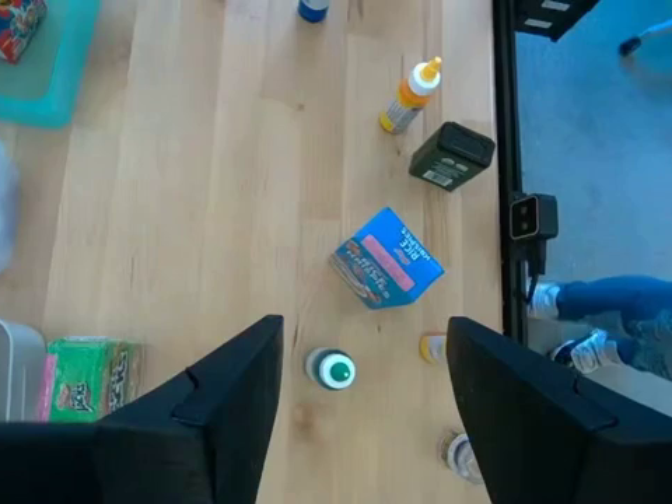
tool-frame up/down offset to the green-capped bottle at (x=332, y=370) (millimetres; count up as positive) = -156
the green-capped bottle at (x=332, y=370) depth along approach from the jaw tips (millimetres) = 216
